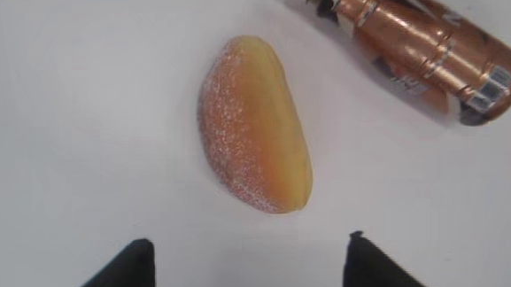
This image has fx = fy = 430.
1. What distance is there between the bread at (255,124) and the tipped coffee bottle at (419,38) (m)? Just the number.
0.118
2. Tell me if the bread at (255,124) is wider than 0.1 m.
No
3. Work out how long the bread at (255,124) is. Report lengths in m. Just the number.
0.109
